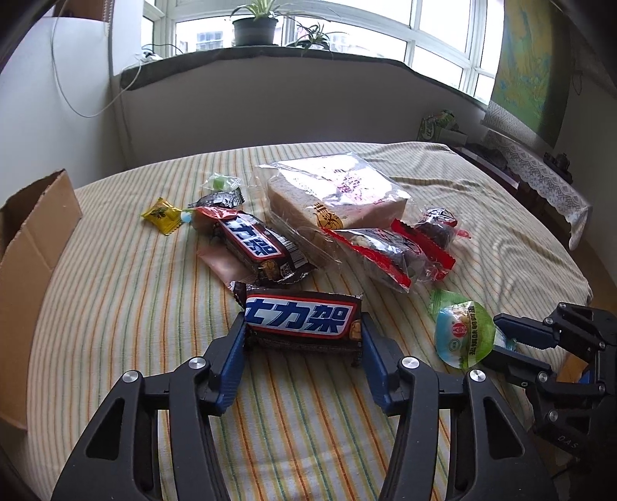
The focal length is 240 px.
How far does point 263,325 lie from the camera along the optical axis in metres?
0.10

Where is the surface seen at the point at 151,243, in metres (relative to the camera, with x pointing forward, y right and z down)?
(0.162, -0.122, -0.010)

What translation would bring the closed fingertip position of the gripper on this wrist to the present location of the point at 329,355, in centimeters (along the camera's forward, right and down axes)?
(-1.7, 1.3, 1.6)

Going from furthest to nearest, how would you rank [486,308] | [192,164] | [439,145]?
[439,145], [192,164], [486,308]

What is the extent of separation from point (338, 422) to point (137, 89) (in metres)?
0.81

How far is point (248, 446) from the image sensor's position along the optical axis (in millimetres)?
77

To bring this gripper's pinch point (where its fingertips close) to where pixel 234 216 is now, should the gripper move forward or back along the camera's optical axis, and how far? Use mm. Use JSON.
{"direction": "forward", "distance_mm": 28}

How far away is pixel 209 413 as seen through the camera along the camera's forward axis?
61 mm

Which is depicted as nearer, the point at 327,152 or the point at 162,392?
the point at 162,392

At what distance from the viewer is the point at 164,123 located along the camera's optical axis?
0.53 metres

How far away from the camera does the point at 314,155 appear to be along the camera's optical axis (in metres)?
0.29

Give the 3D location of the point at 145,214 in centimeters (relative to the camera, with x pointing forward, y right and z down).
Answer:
(18.0, -14.5, -3.9)

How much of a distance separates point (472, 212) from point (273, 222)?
24.1 cm

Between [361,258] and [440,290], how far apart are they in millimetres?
76

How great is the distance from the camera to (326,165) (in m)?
0.18

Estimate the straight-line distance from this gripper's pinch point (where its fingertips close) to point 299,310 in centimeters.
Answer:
2.8

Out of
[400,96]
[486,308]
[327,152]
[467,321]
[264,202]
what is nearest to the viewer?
[467,321]

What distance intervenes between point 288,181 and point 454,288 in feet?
0.47

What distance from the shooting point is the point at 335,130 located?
2.342 feet

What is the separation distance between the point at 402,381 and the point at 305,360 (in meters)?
0.05

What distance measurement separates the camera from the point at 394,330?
125mm

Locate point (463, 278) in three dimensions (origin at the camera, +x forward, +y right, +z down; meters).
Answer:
(0.156, 0.126, 0.017)

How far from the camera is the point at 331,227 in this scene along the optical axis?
5.36 inches

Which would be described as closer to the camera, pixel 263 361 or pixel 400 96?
pixel 263 361

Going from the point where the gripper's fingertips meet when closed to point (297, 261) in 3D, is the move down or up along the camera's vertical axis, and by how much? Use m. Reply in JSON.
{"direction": "up", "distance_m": 0.032}

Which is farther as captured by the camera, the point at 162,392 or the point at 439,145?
the point at 439,145

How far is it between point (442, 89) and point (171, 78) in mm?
972
